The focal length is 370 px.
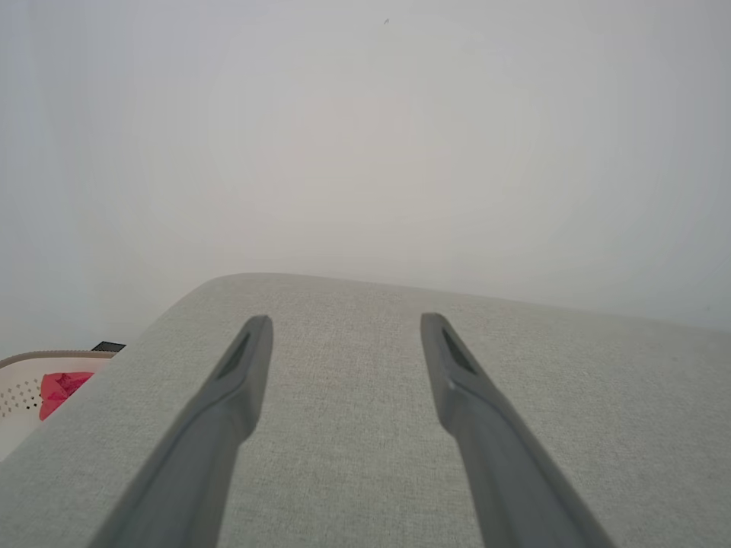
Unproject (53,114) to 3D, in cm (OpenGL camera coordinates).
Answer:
(-54.5, 27.9, -61.4)

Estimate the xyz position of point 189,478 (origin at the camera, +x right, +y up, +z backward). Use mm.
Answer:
(-29, -34, -61)

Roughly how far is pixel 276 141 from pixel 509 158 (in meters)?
0.378

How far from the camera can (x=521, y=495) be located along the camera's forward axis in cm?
5.8

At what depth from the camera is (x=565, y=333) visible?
0.384m

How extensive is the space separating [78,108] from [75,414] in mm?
572

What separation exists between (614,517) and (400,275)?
1.662 feet

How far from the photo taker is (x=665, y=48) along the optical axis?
0.506m

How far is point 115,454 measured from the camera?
0.829ft

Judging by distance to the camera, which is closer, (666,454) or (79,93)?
(666,454)

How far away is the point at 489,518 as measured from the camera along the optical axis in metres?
0.063

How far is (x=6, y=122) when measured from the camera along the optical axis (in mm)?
563

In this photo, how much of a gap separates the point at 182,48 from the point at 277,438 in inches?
22.87

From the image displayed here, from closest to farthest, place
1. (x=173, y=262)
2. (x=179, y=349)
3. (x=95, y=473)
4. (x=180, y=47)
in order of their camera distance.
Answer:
1. (x=95, y=473)
2. (x=179, y=349)
3. (x=180, y=47)
4. (x=173, y=262)

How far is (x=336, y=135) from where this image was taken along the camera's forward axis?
1.977 feet

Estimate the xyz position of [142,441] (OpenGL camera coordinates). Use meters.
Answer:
(-0.159, -0.119, -0.261)

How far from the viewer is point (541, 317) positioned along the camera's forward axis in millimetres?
410

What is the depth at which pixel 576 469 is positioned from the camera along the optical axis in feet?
0.830

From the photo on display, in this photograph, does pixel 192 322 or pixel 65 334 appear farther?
pixel 65 334

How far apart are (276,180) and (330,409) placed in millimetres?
465

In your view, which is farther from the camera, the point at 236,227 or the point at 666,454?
the point at 236,227

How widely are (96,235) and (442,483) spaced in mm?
804

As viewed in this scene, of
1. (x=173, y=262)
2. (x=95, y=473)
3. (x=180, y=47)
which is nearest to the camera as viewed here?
(x=95, y=473)
